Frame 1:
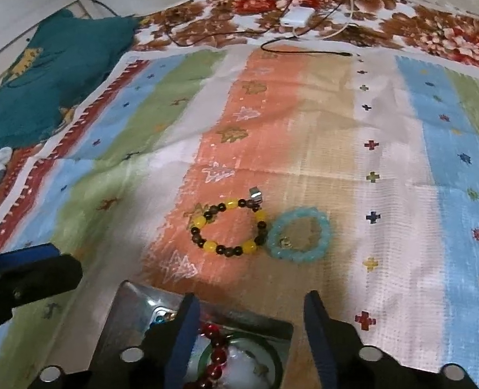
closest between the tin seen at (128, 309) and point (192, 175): the tin seen at (128, 309)
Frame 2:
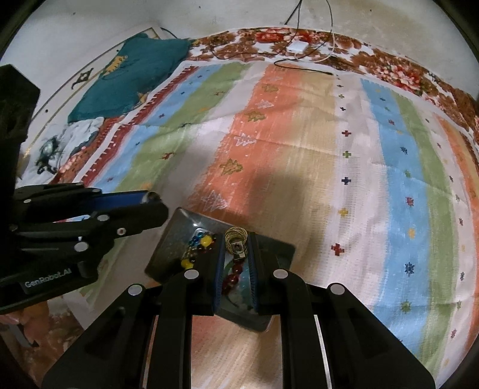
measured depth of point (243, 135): 34 centimeters
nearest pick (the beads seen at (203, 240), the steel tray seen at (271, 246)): the steel tray
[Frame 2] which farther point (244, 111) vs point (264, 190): point (244, 111)
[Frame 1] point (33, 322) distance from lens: 26 centimeters
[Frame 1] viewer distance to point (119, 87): 63 centimeters
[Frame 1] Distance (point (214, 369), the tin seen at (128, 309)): 9 centimeters
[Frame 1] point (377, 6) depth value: 64 centimeters
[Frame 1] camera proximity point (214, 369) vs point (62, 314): point (214, 369)
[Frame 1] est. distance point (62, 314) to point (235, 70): 51 centimeters
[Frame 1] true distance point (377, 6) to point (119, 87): 74 centimeters
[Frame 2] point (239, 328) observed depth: 18 centimeters
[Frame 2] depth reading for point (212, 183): 30 centimeters
